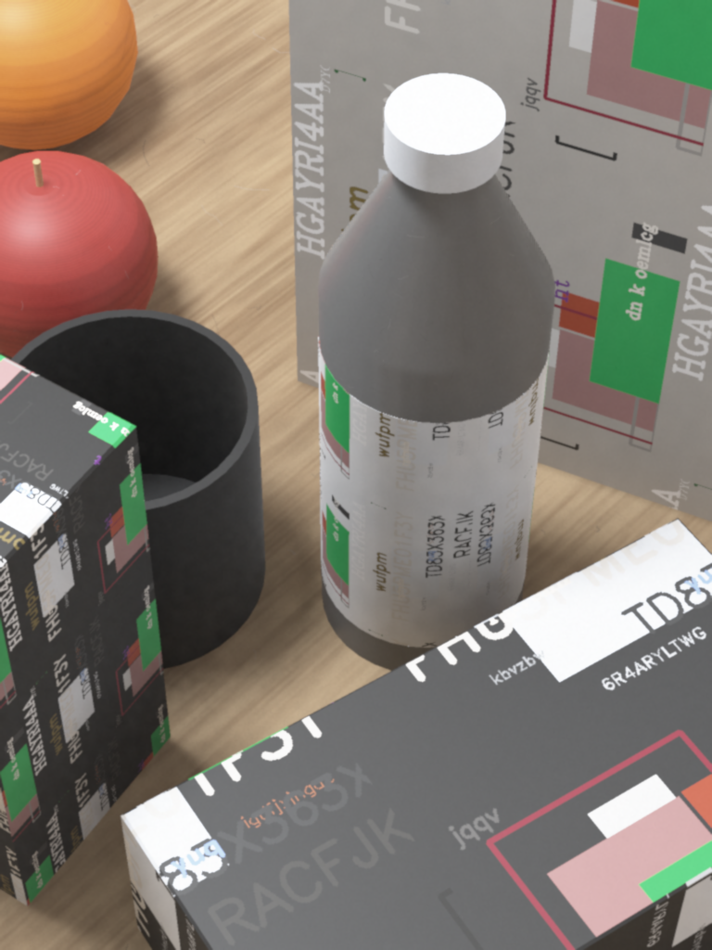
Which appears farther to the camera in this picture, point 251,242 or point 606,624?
point 251,242

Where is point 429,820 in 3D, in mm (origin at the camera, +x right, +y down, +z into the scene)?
(19, 90, 568)

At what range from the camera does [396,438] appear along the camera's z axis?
1.932 feet

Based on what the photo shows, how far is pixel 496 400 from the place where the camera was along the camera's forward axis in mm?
580

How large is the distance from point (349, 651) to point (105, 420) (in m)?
0.161

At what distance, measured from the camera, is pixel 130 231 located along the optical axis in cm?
72.0

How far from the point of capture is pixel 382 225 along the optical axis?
55.7 cm

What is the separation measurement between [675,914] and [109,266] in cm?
28.6

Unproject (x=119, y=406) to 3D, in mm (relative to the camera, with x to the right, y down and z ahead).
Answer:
(-75, -22, 692)

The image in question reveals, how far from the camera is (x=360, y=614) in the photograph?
66.0 centimetres

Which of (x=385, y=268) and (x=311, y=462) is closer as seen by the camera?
(x=385, y=268)

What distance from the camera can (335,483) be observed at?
0.625 metres

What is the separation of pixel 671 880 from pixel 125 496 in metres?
0.171

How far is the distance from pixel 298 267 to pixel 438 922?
0.795 ft

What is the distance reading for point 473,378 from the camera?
569 mm

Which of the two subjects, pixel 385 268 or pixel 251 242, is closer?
pixel 385 268

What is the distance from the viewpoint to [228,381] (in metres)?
0.661

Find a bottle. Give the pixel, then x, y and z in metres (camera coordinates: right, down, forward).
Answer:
(430, 383), at (0.020, -0.024, 0.569)
